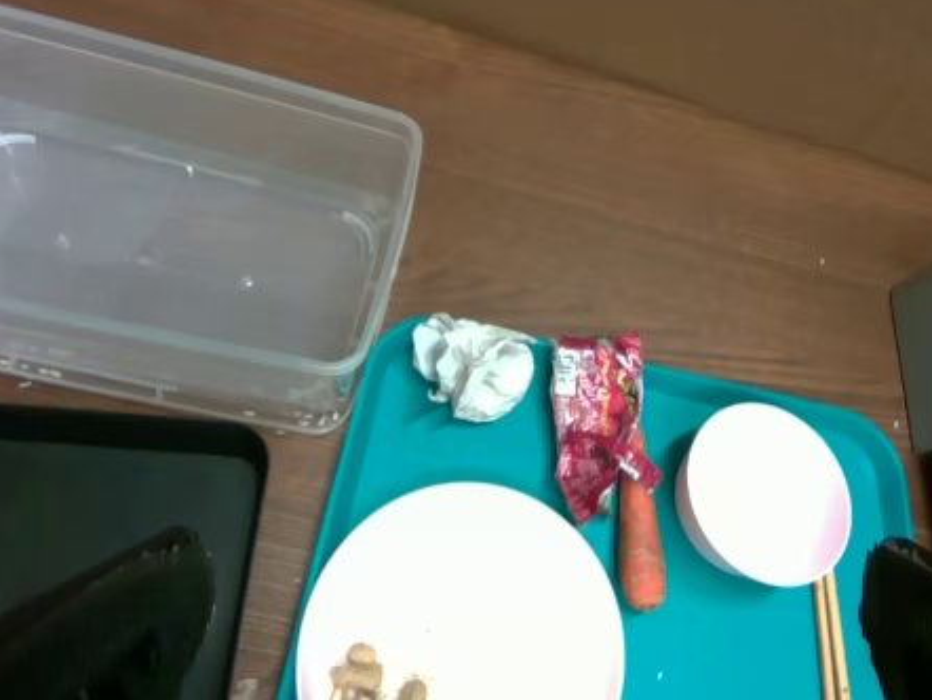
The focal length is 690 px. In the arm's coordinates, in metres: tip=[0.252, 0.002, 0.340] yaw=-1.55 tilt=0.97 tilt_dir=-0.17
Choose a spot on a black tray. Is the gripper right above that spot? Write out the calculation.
Black tray: at (53, 511)
Spot straight below the gripper: (373, 651)
Offset right in the image ≈ -0.186 m
Offset up in the image ≈ 0.068 m
Image right, in the arm's axes = (cos(yaw), sin(yaw)) = (cos(-1.55), sin(-1.55)) = (0.021, -1.000)
Image up, in the arm's axes = (-sin(yaw), cos(yaw)) = (1.000, 0.021)
Move = offset right · image right + offset up · image up = -0.186 · (0.021, -1.000) + 0.068 · (1.000, 0.021) = (0.064, 0.187) m
Goal = tip + move = (0.252, 0.002) + (0.064, 0.187) = (0.316, 0.189) m
Distance to move = √(0.064² + 0.187²) = 0.198 m
Lined up (within 0.02 m)? 0.198 ≥ 0.02, so no
